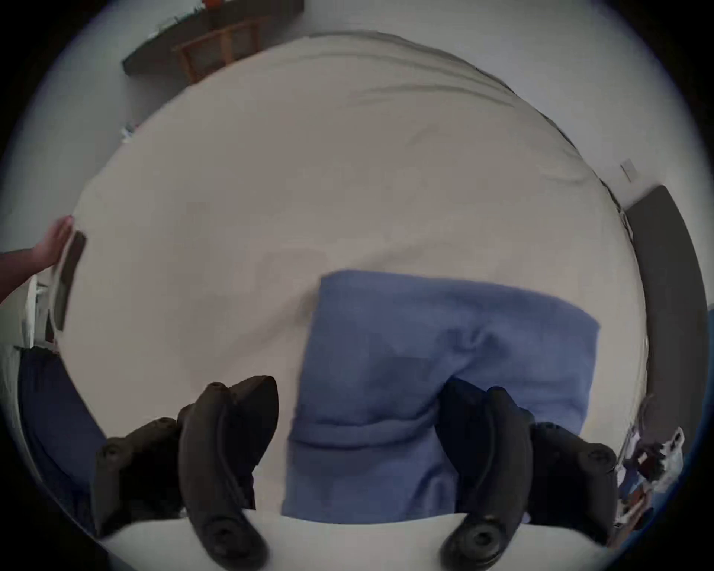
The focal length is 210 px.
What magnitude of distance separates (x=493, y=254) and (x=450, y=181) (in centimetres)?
9.8

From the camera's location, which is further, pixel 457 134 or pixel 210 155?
pixel 457 134

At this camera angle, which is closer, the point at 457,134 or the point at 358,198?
the point at 358,198

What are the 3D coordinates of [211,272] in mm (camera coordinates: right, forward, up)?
(-125, 153, 12)

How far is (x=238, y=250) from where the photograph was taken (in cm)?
16.0

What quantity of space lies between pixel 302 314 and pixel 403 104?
0.346m

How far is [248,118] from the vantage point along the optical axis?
20.7 cm

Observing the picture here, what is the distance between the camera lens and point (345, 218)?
0.589 feet

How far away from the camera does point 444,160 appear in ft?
0.723

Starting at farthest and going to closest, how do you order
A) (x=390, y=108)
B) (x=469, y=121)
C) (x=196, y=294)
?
(x=469, y=121), (x=390, y=108), (x=196, y=294)

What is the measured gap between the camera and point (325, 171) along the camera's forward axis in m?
0.193

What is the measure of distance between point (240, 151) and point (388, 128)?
0.610 feet

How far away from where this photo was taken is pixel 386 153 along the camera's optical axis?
8.21 inches

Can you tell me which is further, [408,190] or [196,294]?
[408,190]

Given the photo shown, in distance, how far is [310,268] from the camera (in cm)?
16.4

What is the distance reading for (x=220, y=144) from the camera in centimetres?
19.0

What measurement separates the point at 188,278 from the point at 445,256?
9.01 inches

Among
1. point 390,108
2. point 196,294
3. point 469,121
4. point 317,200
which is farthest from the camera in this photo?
point 469,121

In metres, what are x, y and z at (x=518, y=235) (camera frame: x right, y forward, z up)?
(0.190, 0.199, 0.060)

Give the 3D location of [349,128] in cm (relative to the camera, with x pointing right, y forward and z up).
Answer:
(-0.9, 21.5, 19.5)

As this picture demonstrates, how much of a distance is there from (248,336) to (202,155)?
0.766ft

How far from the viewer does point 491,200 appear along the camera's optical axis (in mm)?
215

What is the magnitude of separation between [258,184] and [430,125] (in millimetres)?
256
